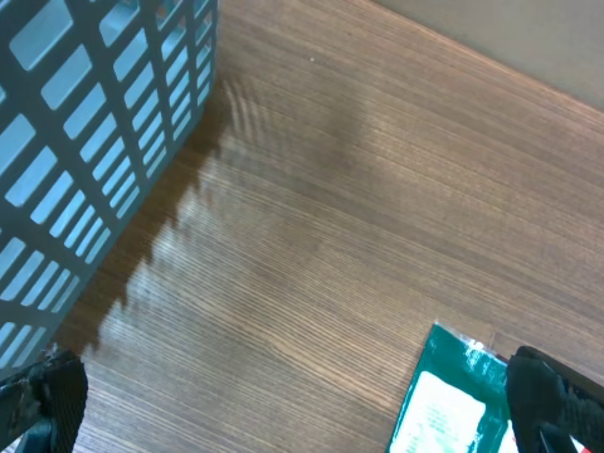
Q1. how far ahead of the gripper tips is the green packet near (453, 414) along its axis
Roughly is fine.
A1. 0.14 m

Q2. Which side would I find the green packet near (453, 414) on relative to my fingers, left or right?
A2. Right

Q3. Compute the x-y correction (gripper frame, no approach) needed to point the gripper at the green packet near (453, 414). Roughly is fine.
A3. Right by 0.11 m, down by 0.19 m

